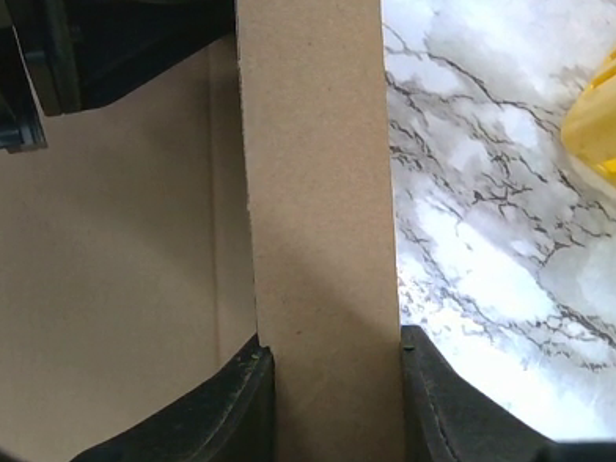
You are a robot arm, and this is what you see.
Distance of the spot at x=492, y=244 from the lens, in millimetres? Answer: 257 millimetres.
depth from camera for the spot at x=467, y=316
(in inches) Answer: 10.1 inches.
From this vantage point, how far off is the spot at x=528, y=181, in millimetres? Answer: 258 millimetres.
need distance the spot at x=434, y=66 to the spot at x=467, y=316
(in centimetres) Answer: 10.6 centimetres.
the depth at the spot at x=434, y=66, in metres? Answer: 0.258 metres.
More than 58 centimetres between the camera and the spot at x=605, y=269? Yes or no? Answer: No.
